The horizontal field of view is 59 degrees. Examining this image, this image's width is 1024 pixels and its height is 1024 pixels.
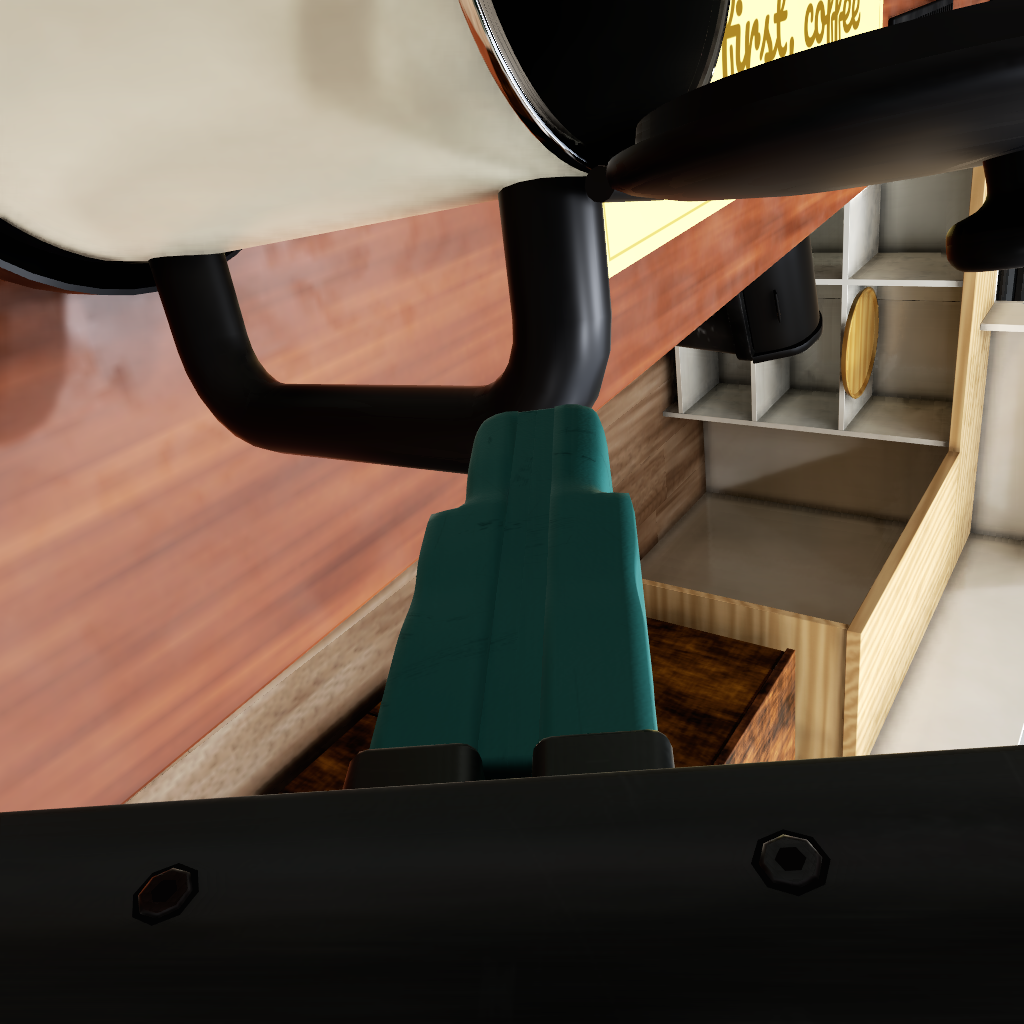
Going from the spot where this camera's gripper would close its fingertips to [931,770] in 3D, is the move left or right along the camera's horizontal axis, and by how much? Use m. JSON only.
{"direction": "right", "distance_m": 0.023}

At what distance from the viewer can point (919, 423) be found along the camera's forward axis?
242.5cm

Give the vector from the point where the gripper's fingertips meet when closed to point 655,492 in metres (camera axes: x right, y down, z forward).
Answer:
(0.441, -0.056, 2.655)

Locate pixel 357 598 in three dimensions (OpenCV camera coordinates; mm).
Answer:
(-79, 44, 460)

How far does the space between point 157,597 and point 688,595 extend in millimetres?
1628

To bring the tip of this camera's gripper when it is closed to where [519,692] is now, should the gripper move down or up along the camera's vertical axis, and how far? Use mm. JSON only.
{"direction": "down", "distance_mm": 23}

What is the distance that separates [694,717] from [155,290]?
4.704 ft

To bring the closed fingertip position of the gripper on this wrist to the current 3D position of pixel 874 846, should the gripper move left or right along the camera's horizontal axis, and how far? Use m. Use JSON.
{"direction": "right", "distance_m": 0.017}

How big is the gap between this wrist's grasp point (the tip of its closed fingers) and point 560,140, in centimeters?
7.2

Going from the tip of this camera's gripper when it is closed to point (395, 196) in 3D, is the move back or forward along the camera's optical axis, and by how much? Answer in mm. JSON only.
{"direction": "forward", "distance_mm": 58}

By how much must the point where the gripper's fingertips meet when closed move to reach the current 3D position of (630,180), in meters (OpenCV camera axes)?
(0.014, -0.052, 0.002)

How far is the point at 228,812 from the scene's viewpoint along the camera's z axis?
0.070 metres

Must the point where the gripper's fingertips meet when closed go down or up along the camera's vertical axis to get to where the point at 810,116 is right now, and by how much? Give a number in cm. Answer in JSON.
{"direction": "up", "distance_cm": 4.7}

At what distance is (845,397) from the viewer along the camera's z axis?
2.414 meters

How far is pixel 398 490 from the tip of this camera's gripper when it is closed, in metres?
0.326

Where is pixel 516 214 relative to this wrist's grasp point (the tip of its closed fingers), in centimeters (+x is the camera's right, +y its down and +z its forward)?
(-0.5, -6.2, 4.9)

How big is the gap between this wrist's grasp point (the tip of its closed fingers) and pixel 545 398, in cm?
6.3

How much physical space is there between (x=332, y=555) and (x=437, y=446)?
21.9cm

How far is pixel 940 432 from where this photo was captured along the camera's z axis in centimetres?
235.9

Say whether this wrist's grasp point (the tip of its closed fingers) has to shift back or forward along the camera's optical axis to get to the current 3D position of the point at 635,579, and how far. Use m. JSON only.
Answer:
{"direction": "back", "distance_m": 0.049}
